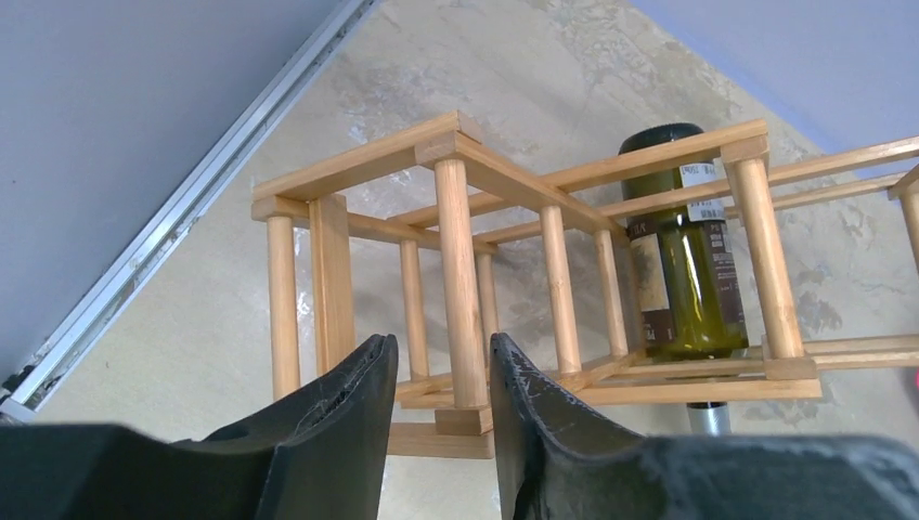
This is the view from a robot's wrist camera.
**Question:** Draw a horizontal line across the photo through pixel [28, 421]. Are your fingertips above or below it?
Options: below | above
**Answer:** above

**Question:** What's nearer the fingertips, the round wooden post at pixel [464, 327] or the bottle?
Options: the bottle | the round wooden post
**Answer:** the round wooden post

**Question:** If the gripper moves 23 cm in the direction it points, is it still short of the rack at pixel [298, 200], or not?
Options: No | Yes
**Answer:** No

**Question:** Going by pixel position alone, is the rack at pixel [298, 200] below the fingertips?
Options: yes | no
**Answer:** no

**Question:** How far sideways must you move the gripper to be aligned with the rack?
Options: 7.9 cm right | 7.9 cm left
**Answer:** 7.9 cm left

